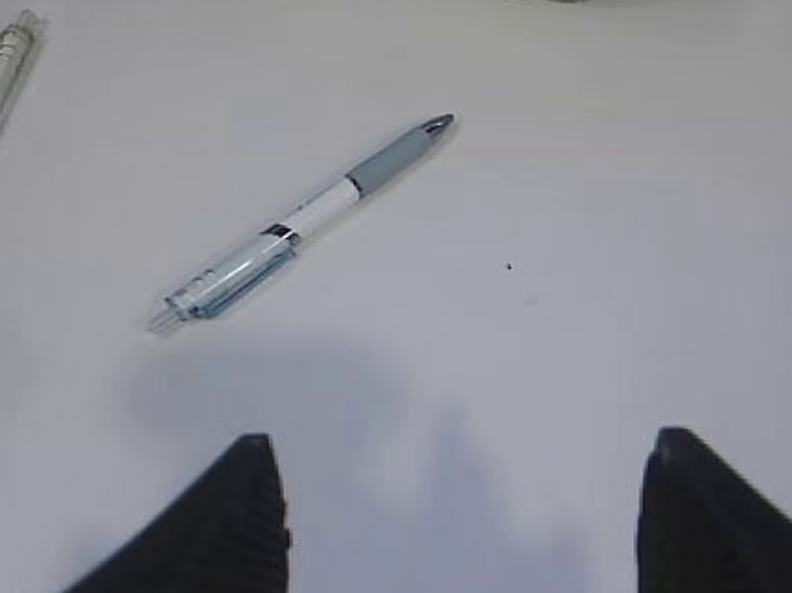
How far apart are the fingertips and the grey pen seen at (273, 247)? 23.3 cm
